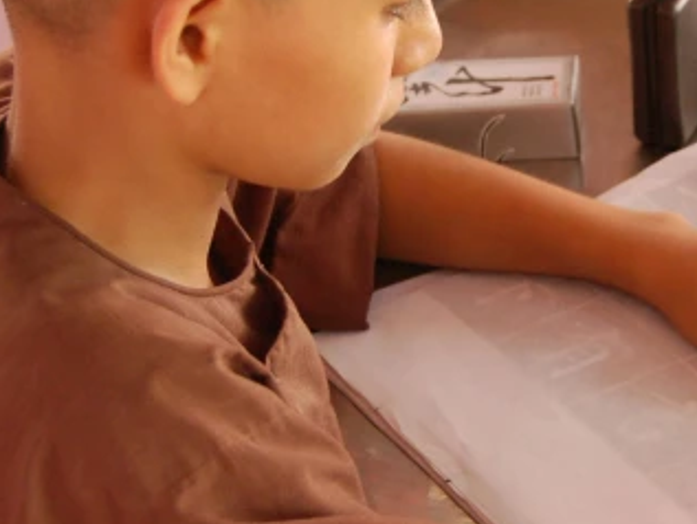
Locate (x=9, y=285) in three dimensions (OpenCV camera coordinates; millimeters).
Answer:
(-120, 8, 650)

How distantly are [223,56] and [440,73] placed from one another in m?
0.37

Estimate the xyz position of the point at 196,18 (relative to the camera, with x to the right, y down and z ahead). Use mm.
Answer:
(-52, -84, 621)

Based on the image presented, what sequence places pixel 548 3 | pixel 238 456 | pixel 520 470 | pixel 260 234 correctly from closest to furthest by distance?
pixel 238 456
pixel 520 470
pixel 260 234
pixel 548 3

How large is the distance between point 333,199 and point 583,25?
23 centimetres

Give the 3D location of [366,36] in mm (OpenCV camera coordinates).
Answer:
(6, -84, 660)

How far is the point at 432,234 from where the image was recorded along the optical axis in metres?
0.88

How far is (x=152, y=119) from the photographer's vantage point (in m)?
0.66

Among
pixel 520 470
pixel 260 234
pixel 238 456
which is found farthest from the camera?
pixel 260 234

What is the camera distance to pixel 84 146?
669 millimetres

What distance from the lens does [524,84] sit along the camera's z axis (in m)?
0.95

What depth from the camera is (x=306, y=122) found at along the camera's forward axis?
2.18ft

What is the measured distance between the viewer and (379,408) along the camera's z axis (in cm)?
79

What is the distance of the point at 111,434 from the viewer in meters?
0.61

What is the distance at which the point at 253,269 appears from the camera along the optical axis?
2.49ft

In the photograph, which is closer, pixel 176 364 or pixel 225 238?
pixel 176 364

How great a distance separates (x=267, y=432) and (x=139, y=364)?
0.05 metres

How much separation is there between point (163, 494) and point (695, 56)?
0.45 metres

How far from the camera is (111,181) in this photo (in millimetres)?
672

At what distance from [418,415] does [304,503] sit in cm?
17

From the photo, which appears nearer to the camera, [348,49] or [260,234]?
[348,49]

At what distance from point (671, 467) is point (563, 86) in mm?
268

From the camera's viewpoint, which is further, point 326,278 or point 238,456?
point 326,278
